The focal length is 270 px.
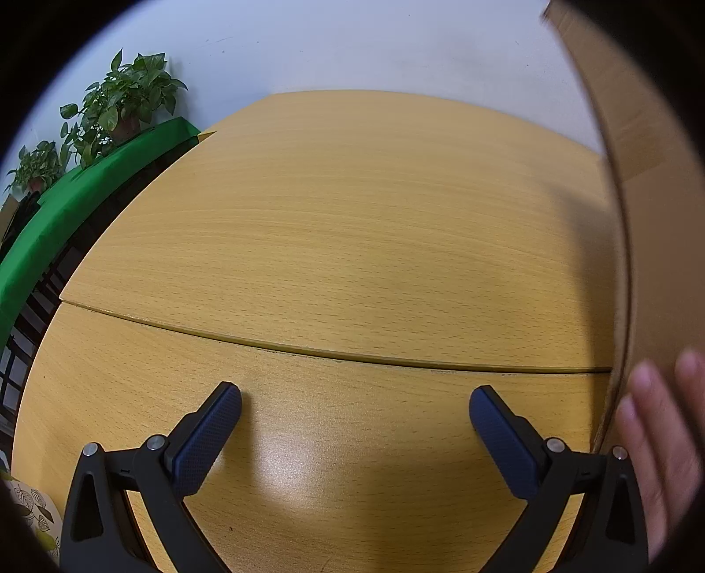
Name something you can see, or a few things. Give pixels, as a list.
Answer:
- green-covered ledge (61,211)

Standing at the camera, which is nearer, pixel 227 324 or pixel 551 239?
pixel 227 324

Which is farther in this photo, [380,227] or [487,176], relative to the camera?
[487,176]

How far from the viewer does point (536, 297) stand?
0.140 m

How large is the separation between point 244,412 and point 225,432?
0.021 metres

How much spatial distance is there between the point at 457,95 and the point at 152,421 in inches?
34.39

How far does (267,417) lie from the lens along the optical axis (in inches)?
4.11

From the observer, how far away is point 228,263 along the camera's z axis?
156 millimetres

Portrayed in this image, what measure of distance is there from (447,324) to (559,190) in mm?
276

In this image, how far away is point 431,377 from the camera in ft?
0.378

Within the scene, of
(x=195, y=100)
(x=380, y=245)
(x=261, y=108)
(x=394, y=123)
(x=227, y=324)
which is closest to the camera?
(x=227, y=324)

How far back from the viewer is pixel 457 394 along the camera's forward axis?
11.0cm

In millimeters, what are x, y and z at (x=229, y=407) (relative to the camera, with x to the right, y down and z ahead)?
(-48, 40, 92)

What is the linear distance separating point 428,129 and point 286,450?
16.15 inches

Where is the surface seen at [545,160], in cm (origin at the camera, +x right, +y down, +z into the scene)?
(30.3, -22.9, 30.4)

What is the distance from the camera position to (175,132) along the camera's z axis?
0.625 m

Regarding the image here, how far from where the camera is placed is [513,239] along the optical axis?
171 mm

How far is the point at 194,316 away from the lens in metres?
0.133
